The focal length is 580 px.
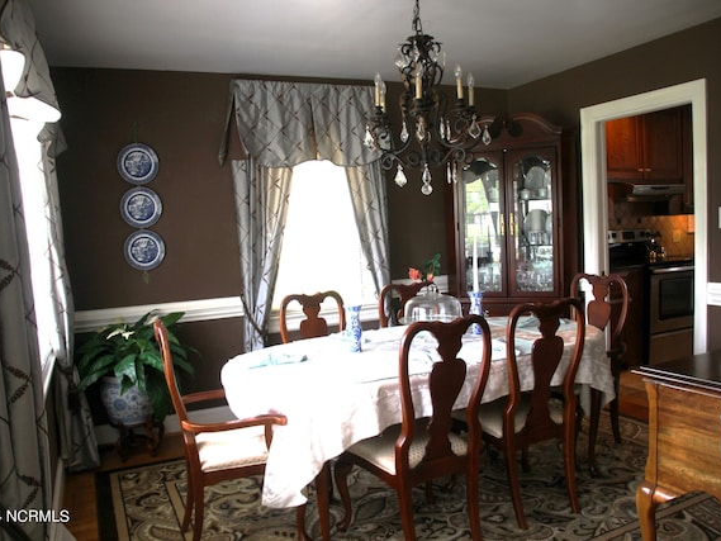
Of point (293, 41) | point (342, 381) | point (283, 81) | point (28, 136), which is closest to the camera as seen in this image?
point (342, 381)

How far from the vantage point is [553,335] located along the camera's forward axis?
249 cm

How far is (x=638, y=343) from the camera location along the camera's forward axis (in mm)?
4876

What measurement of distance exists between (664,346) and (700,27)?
2610 millimetres

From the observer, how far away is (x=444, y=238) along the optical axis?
4.83m

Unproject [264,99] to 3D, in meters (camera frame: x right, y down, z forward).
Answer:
(-0.68, -1.20, 4.06)

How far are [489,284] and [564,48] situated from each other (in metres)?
1.77

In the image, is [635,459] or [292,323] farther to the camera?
[292,323]

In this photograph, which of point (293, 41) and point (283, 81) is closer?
point (293, 41)

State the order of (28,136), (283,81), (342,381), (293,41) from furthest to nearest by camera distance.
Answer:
(283,81) > (293,41) > (28,136) > (342,381)

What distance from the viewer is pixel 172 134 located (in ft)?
12.9

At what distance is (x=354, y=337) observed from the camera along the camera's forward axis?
2703 millimetres

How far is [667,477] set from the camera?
1787mm

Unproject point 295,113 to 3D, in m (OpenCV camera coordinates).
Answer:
(-0.46, -1.13, 4.13)

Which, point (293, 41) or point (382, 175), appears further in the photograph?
point (382, 175)

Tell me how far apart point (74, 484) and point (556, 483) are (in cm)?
261

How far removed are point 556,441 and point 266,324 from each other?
205 centimetres

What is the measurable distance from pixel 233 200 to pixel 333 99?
105 centimetres

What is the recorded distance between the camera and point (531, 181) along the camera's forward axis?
4.38m

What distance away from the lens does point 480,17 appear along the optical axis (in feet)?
10.3

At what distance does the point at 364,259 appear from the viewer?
4457 mm

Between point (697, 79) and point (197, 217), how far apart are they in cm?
335

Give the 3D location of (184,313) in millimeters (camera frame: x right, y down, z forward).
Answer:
(-1194, 292, 3910)
